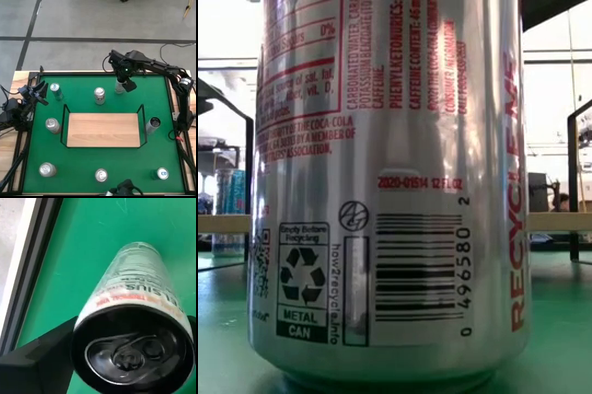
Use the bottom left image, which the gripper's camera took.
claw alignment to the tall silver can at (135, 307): 5 millimeters to the left; 27 millimeters up
